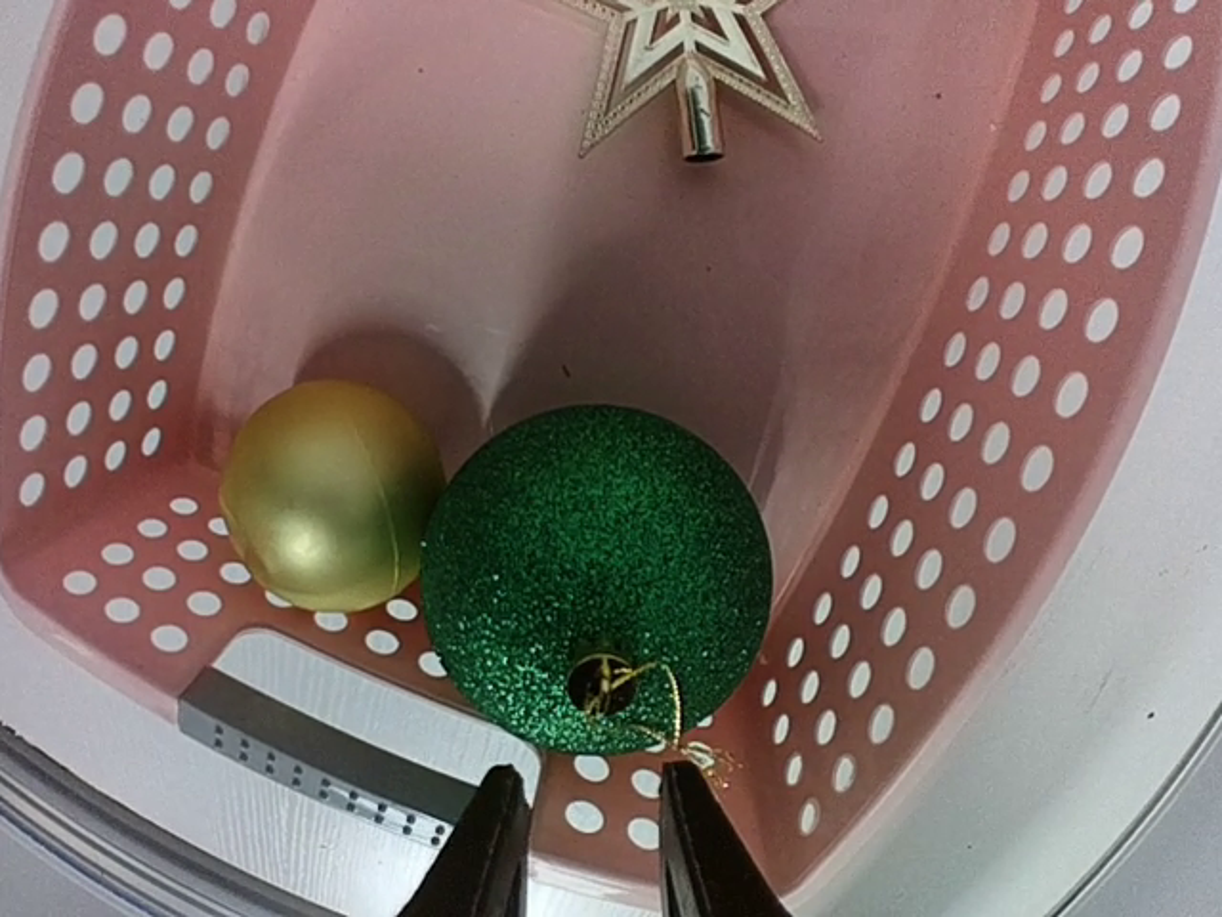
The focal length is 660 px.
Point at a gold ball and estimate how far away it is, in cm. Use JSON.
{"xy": [333, 478], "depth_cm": 13.6}
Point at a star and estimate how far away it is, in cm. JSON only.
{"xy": [690, 46], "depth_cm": 14.0}
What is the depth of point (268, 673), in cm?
13.1
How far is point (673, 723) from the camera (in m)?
0.116
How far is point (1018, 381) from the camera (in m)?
0.113
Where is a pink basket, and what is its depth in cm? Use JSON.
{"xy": [909, 316], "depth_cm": 15.8}
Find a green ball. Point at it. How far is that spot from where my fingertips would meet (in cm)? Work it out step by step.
Where the fingertips would meet: at (593, 794), depth ≈ 9.3 cm
Green ball: at (596, 530), depth ≈ 11.5 cm
Forward = object depth - fingertip depth = 11.5 - 9.3 = 2.2 cm
Right of the fingertips ≈ 0.0 cm
Down from the fingertips ≈ -4.0 cm
Total distance = √(forward² + right² + down²) = √(2.2² + 0.0² + (-4.0)²) = 4.6 cm
